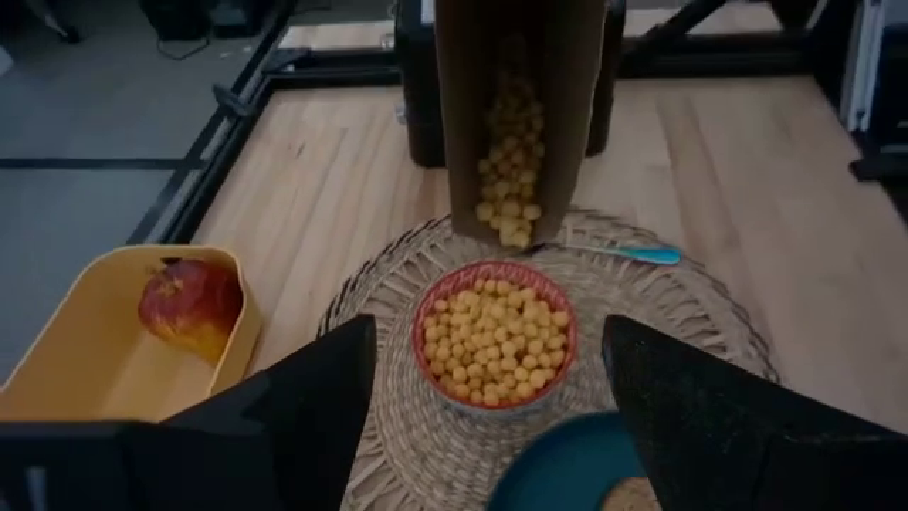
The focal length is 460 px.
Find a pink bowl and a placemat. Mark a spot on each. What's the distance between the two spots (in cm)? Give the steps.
Pink bowl: at (500, 270), depth ~ 36.9 cm
Placemat: at (436, 453), depth ~ 34.4 cm
Offset across the image ~ 14.6 cm
Depth offset = 36.9 - 34.4 = 2.5 cm
Distance = sqrt(offset across the image**2 + depth offset**2) = sqrt(14.6**2 + 2.5**2) = 14.8 cm
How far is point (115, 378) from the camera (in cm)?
40.1
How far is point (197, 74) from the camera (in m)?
2.435
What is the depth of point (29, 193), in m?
1.955
